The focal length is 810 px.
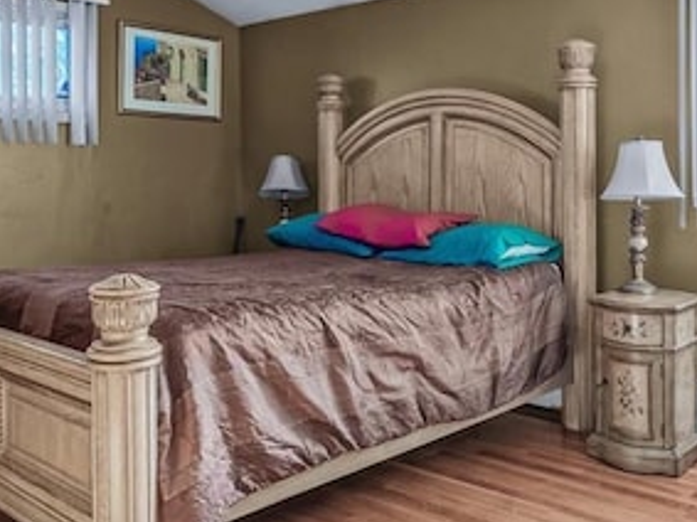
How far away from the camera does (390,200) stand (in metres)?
4.32

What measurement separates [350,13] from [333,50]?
0.79 feet

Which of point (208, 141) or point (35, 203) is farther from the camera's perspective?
point (208, 141)

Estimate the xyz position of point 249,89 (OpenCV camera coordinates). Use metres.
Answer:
(-0.65, -1.14, 5.23)

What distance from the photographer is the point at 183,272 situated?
125 inches

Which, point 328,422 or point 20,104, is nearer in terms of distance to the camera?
point 328,422

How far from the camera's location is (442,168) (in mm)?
4080

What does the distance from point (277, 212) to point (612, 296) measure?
243 centimetres

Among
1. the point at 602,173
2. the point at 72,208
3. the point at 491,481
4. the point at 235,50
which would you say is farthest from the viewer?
the point at 235,50

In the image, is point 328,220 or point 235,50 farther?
point 235,50

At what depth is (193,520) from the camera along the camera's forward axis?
208 centimetres

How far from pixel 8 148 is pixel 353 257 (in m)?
1.90

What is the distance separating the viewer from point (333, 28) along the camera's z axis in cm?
472

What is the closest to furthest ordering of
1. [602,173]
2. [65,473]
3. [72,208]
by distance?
1. [65,473]
2. [602,173]
3. [72,208]

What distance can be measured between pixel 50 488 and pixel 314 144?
9.86 feet

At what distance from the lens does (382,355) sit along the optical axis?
2.67m

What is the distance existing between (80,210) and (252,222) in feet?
3.79

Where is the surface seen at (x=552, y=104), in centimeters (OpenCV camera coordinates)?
(98, -75, 377)

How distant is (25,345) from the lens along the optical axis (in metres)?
2.29

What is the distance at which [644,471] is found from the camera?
3087 millimetres

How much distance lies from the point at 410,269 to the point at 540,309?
0.58 m

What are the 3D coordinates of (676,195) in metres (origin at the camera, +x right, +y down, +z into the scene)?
(1.28, -0.26, 3.11)

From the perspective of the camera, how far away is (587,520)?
2.69 m
